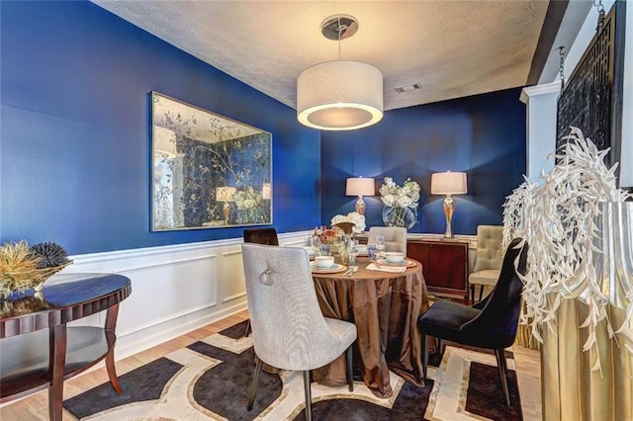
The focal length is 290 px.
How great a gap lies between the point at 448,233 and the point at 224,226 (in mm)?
2910

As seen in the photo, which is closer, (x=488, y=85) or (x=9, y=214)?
(x=9, y=214)

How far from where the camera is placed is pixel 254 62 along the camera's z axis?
307 cm

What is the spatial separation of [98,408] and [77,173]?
161cm

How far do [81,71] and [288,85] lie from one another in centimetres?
207

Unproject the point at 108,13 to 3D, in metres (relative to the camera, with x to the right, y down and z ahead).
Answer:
(-1.69, -1.60, 2.34)

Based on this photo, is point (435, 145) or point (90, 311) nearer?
point (90, 311)

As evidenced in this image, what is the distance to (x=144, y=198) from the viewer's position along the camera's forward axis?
2.58 m

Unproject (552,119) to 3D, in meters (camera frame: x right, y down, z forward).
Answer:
(2.49, -0.96, 3.04)

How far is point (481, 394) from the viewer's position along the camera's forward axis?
72.5 inches

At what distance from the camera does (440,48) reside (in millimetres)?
2809

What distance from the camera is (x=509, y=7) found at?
7.32 feet

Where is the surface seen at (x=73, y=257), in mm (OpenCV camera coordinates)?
(-1782, 345, 2115)

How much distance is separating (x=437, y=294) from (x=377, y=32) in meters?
3.11

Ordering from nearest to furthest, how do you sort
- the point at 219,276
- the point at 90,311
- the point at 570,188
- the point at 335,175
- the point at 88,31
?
the point at 570,188 < the point at 90,311 < the point at 88,31 < the point at 219,276 < the point at 335,175

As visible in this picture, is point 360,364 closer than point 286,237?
Yes

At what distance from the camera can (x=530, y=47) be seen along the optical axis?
2795 mm

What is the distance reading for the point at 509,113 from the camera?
3.79 meters

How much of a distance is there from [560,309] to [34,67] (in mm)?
3131

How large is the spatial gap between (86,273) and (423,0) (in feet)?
10.3

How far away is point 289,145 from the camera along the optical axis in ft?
14.2

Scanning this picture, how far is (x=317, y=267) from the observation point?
2080 mm

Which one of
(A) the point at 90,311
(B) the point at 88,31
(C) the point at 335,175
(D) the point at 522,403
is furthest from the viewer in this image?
(C) the point at 335,175
